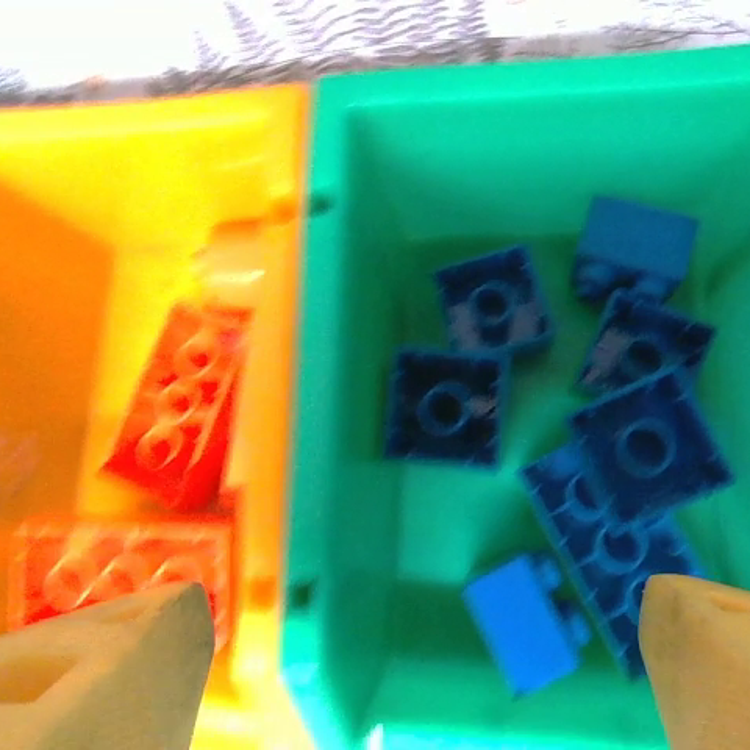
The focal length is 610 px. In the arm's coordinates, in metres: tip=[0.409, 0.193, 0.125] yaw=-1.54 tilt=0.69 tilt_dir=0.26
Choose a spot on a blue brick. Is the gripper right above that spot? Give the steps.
Blue brick: at (533, 633)
Spot straight below the gripper: (483, 559)
Gap right in the picture ~ 0.015 m
Gap up in the picture ~ -0.016 m
Picture right, in the arm's axes = (cos(yaw), sin(yaw)) = (cos(-1.54), sin(-1.54)) = (0.031, -1.000)
Picture up, in the arm's axes = (-sin(yaw), cos(yaw)) = (1.000, 0.031)
Move = gap right * picture right + gap up * picture up = 0.015 * (0.031, -1.000) + (-0.016) * (1.000, 0.031) = (-0.016, -0.015) m
Goal = tip + move = (0.409, 0.193) + (-0.016, -0.015) = (0.393, 0.178) m
Distance to move = sqrt((-0.016)**2 + (-0.015)**2) = 0.022 m
Lined up (within 0.02 m)? 0.022 >= 0.02, so no
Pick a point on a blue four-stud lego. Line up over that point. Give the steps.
Blue four-stud lego: at (635, 246)
Spot straight below the gripper: (483, 559)
Gap right in the picture ~ 0.050 m
Gap up in the picture ~ 0.089 m
Picture right, in the arm's axes = (cos(yaw), sin(yaw)) = (cos(-1.54), sin(-1.54)) = (0.031, -1.000)
Picture up, in the arm's axes = (-sin(yaw), cos(yaw)) = (1.000, 0.031)
Move = gap right * picture right + gap up * picture up = 0.050 * (0.031, -1.000) + 0.089 * (1.000, 0.031) = (0.091, -0.047) m
Goal = tip + move = (0.409, 0.193) + (0.091, -0.047) = (0.500, 0.146) m
Distance to move = sqrt(0.091**2 + (-0.047)**2) = 0.102 m
Already lined up (within 0.02 m)? 0.102 >= 0.02, so no
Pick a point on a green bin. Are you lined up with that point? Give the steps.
Green bin: at (450, 164)
Spot straight below the gripper: (483, 559)
Gap right in the picture ~ 0.000 m
Gap up in the picture ~ 0.107 m
Picture right, in the arm's axes = (cos(yaw), sin(yaw)) = (cos(-1.54), sin(-1.54)) = (0.031, -1.000)
Picture up, in the arm's axes = (-sin(yaw), cos(yaw)) = (1.000, 0.031)
Move = gap right * picture right + gap up * picture up = 0.000 * (0.031, -1.000) + 0.107 * (1.000, 0.031) = (0.107, 0.003) m
Goal = tip + move = (0.409, 0.193) + (0.107, 0.003) = (0.516, 0.196) m
Distance to move = sqrt(0.107**2 + 0.003**2) = 0.107 m
Lined up (within 0.02 m)? 0.107 >= 0.02, so no
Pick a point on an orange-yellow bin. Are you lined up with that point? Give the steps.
Orange-yellow bin: at (64, 219)
Spot straight below the gripper: (483, 559)
Gap right in the picture ~ -0.135 m
Gap up in the picture ~ 0.114 m
Picture right, in the arm's axes = (cos(yaw), sin(yaw)) = (cos(-1.54), sin(-1.54)) = (0.031, -1.000)
Picture up, in the arm's axes = (-sin(yaw), cos(yaw)) = (1.000, 0.031)
Move = gap right * picture right + gap up * picture up = -0.135 * (0.031, -1.000) + 0.114 * (1.000, 0.031) = (0.110, 0.139) m
Goal = tip + move = (0.409, 0.193) + (0.110, 0.139) = (0.519, 0.332) m
Distance to move = sqrt(0.110**2 + 0.139**2) = 0.177 m
Lined up (within 0.02 m)? 0.177 >= 0.02, so no
